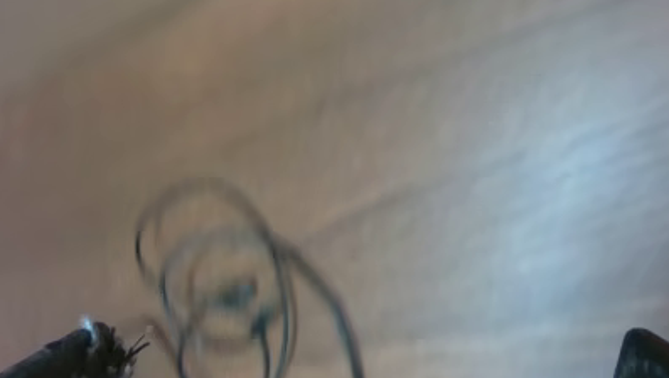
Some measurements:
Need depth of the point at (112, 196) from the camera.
About 60.3 cm
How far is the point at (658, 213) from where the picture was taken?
About 34.4 cm
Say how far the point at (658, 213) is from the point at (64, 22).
About 57.3 cm
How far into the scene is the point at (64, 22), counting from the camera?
About 57.4 cm
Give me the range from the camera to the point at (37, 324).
About 65.5 cm
